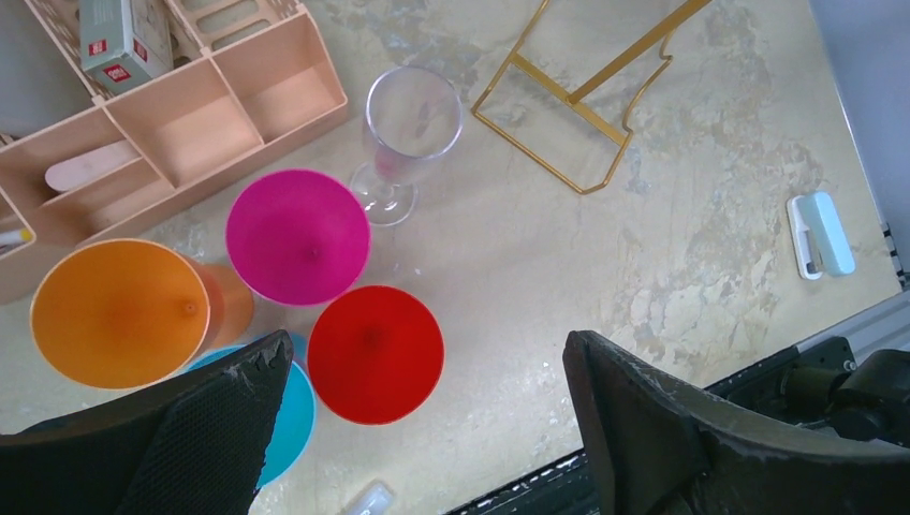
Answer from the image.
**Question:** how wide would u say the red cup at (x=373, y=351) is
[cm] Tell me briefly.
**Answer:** The red cup at (x=373, y=351) has a width of 8.2 cm.

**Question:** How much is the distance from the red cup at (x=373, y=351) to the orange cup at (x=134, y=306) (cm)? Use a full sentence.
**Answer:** Measured point to point, the red cup at (x=373, y=351) and the orange cup at (x=134, y=306) are 16.8 cm apart.

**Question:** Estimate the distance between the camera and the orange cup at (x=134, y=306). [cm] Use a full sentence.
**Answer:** The distance between the lens and the orange cup at (x=134, y=306) is 31.3 cm.

